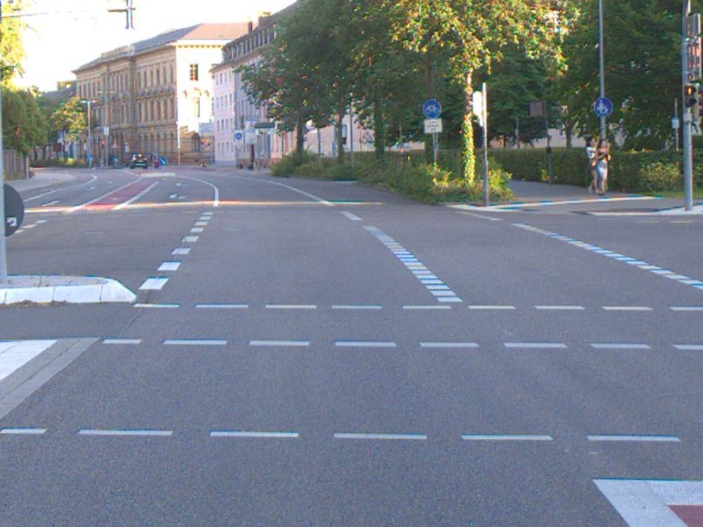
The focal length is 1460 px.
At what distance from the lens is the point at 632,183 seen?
46499 mm

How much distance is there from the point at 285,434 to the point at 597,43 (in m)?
46.2

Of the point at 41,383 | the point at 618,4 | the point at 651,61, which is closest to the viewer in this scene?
the point at 41,383

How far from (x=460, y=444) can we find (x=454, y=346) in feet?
13.1

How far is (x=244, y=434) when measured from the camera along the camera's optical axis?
26.7 ft

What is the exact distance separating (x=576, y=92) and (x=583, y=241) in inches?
1293

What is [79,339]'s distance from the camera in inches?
474

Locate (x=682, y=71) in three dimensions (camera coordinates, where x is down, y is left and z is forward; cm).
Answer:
(-565, -1021, 4508)

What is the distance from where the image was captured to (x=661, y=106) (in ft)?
174

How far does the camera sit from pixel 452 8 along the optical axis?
42.9m

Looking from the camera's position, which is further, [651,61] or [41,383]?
[651,61]

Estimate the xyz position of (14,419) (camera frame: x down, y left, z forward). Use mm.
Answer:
(852, 1942, 8496)

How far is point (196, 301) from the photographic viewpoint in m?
15.6

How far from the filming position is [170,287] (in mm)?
17273

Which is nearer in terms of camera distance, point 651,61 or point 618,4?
point 651,61

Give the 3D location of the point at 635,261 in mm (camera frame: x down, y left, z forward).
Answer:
(-36, -4037, 20988)

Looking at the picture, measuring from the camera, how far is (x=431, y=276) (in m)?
18.8

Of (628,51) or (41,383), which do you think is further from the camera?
(628,51)

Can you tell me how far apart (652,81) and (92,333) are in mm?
37066

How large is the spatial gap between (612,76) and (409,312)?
34328 mm

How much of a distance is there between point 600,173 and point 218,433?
124 feet

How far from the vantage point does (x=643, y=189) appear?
149 ft

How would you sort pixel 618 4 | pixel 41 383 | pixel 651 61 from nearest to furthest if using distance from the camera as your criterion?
pixel 41 383, pixel 651 61, pixel 618 4
